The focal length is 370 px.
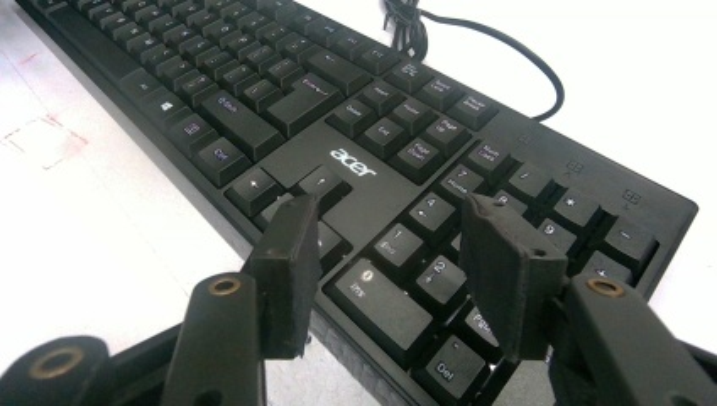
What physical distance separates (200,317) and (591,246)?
12.9 cm

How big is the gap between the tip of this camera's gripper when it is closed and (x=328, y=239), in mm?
29

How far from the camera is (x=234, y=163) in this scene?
0.155 meters

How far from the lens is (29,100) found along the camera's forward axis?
215mm

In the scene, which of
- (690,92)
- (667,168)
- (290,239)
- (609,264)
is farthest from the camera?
(690,92)

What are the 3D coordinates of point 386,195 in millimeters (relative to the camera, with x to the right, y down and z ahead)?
(11, -3, 147)

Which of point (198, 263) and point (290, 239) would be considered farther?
point (198, 263)

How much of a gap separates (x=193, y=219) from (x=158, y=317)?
4.4cm

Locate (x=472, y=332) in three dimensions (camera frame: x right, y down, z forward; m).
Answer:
(0.035, 0.040, 0.112)

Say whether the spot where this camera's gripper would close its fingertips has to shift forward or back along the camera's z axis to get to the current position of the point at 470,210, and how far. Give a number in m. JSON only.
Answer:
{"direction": "back", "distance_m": 0.021}

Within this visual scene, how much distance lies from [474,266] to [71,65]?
27.1 centimetres

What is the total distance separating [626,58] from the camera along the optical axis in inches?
9.02

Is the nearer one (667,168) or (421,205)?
(421,205)

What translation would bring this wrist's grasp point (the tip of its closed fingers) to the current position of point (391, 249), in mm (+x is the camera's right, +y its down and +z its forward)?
(3, 10, 16)

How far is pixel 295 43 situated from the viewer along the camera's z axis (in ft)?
0.669

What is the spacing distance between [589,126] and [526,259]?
0.163m

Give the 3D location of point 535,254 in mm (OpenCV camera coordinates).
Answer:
(34, 10, 69)

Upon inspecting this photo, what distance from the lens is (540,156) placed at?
15.4 cm

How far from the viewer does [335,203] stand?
0.480ft

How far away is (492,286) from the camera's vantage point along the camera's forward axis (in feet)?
0.262

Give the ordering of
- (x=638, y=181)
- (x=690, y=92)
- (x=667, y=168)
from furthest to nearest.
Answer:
1. (x=690, y=92)
2. (x=667, y=168)
3. (x=638, y=181)

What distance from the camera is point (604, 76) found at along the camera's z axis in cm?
21.9

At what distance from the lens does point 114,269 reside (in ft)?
0.484

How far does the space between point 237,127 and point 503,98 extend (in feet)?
0.473

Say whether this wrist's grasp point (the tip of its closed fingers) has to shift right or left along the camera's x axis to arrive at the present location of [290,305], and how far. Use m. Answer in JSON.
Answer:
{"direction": "left", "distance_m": 0.022}

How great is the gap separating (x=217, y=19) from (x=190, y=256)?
0.157m
